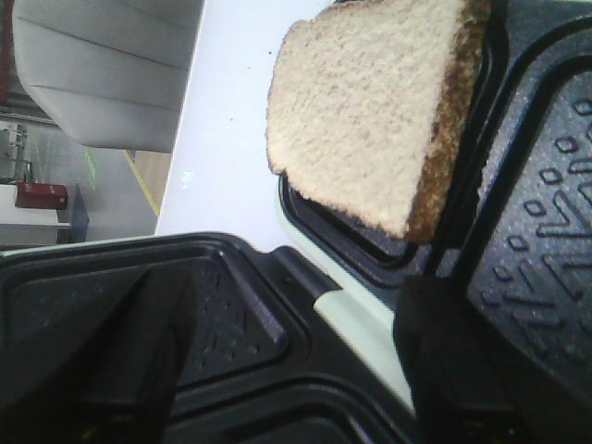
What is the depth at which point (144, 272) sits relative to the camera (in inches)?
4.20

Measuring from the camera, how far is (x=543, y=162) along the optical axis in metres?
0.163

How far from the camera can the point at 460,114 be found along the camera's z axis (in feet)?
0.592

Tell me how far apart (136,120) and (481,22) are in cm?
119.1

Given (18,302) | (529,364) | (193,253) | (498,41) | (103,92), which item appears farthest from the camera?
(103,92)

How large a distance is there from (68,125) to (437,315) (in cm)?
124.4

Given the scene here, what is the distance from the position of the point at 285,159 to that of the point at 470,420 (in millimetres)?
218

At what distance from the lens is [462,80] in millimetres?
178

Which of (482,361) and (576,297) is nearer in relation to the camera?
(482,361)

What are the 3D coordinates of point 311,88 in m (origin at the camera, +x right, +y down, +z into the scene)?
(0.008, -0.064, 0.256)

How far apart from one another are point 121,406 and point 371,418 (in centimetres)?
11.6

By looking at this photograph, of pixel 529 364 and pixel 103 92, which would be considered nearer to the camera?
pixel 529 364

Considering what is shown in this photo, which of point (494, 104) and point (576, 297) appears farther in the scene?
point (494, 104)

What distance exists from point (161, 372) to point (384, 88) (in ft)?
0.523

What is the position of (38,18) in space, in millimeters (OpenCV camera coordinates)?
(-632, -447, 1118)

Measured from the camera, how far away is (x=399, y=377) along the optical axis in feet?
0.608

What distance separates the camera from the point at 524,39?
0.166m

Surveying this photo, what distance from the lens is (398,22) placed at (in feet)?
0.657

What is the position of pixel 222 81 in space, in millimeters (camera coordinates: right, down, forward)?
(-85, -137, 520)

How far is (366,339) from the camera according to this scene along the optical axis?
20.6 cm

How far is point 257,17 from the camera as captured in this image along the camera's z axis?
46.3 cm

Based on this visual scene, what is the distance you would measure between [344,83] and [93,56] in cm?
115.0

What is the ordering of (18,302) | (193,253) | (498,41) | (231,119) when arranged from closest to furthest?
(498,41)
(18,302)
(193,253)
(231,119)
